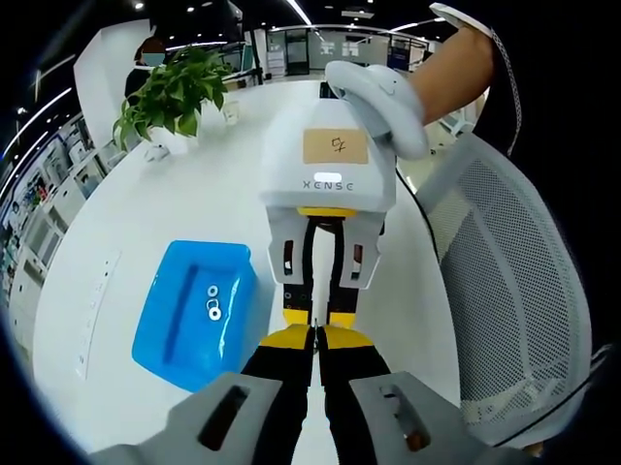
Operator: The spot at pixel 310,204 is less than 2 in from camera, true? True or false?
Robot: false
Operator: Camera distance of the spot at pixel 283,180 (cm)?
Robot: 7.6 cm
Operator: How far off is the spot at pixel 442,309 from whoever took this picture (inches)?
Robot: 8.2 in
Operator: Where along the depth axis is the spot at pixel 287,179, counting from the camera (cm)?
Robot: 7.6 cm
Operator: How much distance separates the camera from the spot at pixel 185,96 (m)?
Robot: 0.330 m
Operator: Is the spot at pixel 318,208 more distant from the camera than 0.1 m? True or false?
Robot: false
